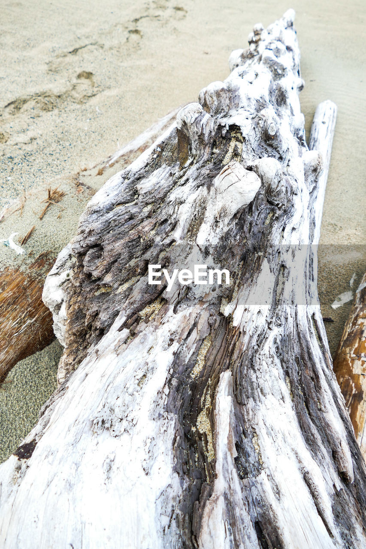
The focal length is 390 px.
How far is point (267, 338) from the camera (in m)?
1.062
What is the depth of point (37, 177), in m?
1.803
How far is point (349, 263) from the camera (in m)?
1.659
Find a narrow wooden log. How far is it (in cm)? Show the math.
Position in the image: (324, 150)
Edges: (316, 243), (325, 101)
Span in pixels = sqrt((325 - 316)^2 + (243 - 101)^2) = 142 px
Real span ≈ 75.0 cm
Distance = focal length * real span / span in pixels = 390 * 75.0 / 142 = 206.0 cm
